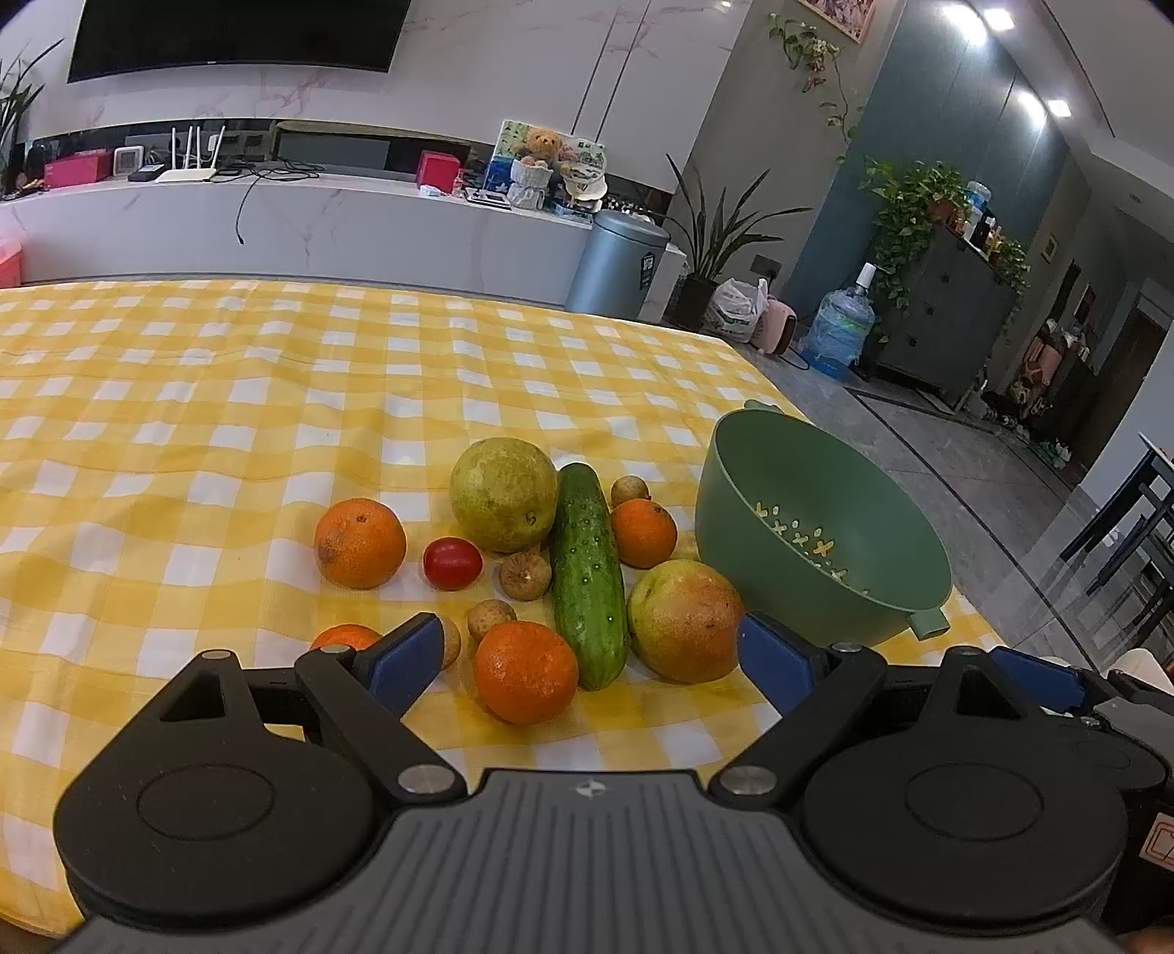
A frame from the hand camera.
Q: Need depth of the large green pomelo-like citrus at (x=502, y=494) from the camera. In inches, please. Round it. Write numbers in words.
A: eleven inches
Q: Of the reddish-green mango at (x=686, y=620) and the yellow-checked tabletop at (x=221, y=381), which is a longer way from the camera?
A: the yellow-checked tabletop
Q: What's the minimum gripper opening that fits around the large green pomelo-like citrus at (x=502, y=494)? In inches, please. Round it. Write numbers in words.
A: two inches
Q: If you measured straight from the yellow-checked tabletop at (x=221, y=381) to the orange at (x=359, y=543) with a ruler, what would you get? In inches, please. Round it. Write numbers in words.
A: nine inches
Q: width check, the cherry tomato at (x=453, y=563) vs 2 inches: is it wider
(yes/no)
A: no
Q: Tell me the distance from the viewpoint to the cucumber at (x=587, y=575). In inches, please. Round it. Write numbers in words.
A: eleven inches
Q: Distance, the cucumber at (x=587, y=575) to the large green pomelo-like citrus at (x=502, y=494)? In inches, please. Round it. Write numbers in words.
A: two inches
